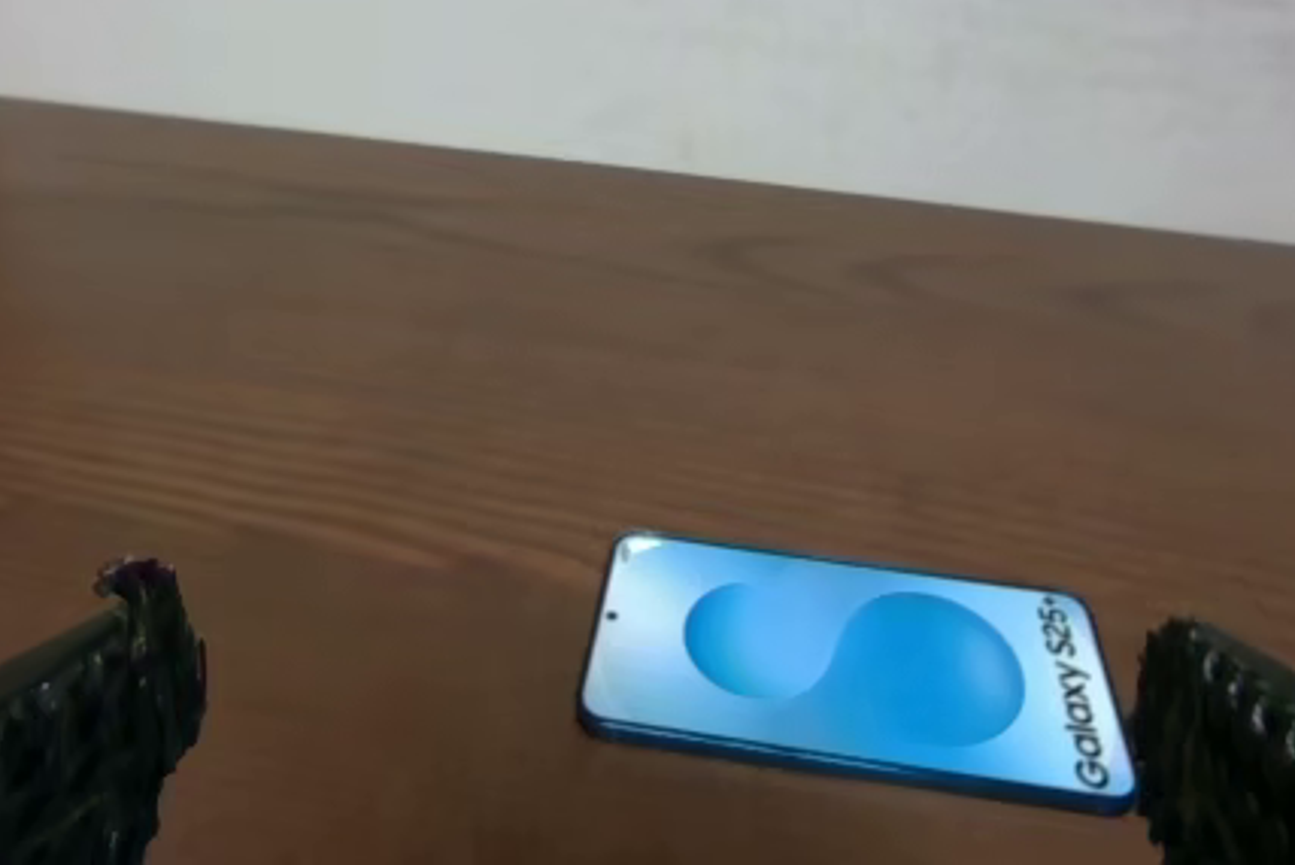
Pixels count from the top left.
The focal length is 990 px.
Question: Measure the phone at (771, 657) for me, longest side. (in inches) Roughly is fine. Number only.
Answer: 6

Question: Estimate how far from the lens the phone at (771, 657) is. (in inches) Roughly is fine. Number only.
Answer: 12

